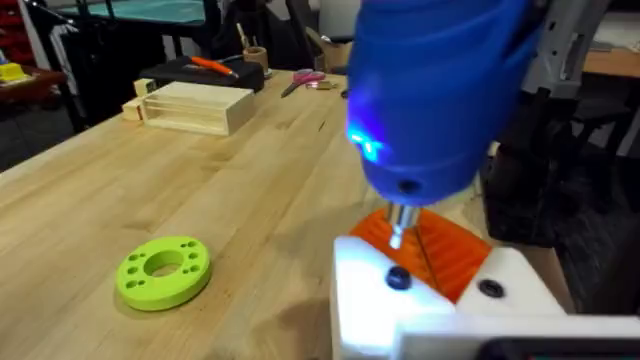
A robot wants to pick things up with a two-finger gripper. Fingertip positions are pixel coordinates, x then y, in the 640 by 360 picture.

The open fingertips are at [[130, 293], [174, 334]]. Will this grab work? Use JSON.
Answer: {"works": false, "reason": "finger_hits_object"}

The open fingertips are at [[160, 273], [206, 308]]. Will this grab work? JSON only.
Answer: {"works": true}

